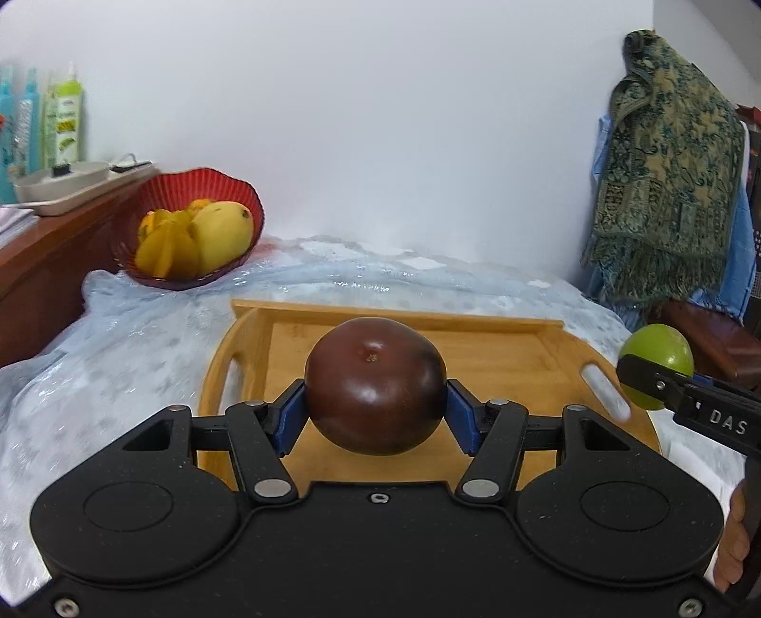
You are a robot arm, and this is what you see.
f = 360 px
What's the grasp width for the dark fruit seen at (376, 378), in millimetres? Number only. 55
Camera-wise, the wooden tray or the dark fruit seen at (376, 378), which is closer? dark fruit
I'd like the distance from the camera to the green fruit seen at (661, 344). [millimetres] Number only. 178
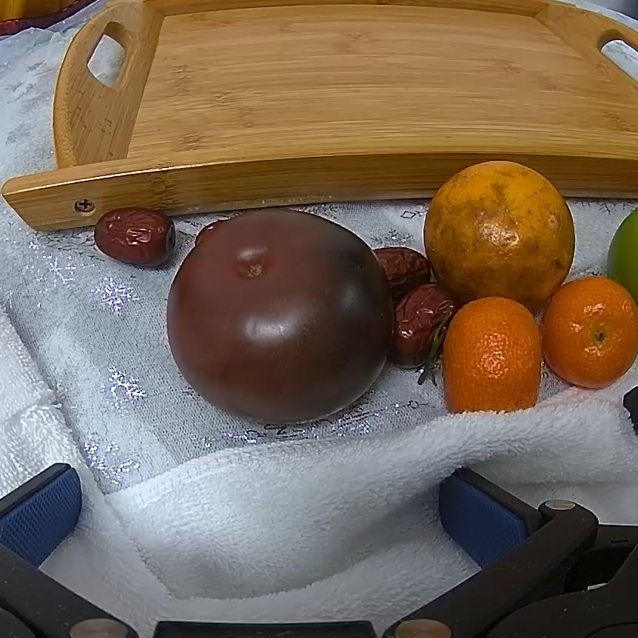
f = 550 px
Camera-wise, the tray seen at (272, 95) or the dark fruit seen at (280, 309), which is closer? dark fruit
